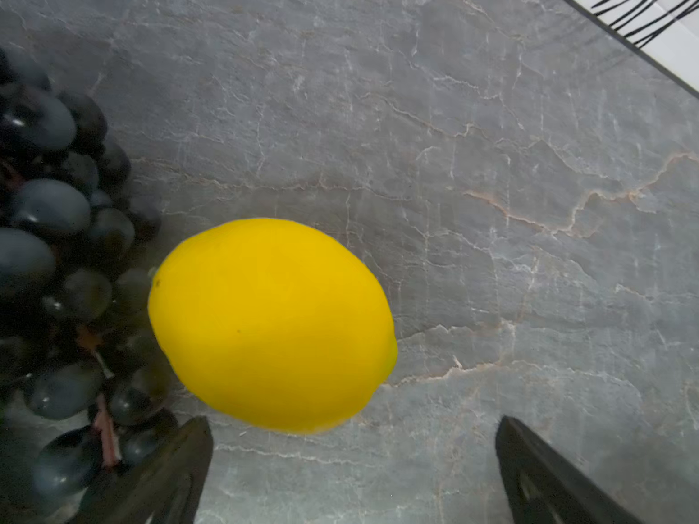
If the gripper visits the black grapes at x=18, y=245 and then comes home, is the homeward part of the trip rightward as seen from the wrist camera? yes
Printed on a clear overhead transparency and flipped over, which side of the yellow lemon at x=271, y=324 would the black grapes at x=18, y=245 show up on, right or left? right
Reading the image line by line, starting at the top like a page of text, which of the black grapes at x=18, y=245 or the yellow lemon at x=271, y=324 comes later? the yellow lemon
